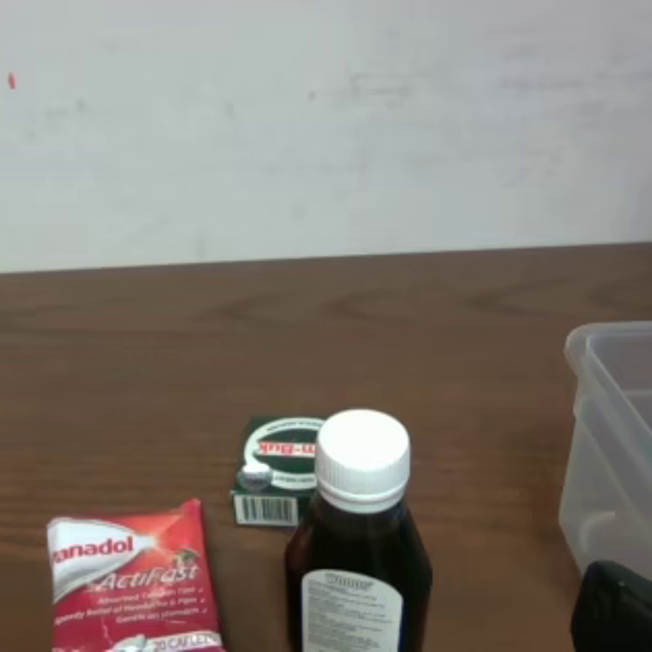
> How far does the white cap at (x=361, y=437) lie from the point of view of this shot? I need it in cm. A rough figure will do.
21
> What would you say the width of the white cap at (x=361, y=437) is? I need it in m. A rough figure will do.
0.03
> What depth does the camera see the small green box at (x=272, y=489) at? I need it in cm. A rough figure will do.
32
